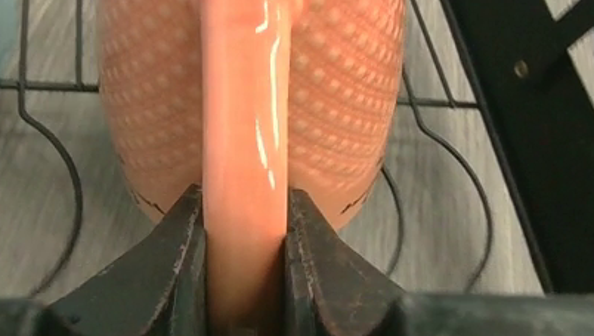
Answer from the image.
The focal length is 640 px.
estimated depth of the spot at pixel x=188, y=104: 13 cm
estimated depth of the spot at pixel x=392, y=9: 13 cm
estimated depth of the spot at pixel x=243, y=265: 11 cm
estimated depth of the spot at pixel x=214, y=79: 11 cm
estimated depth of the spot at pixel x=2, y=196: 18 cm
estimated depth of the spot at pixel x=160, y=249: 10 cm
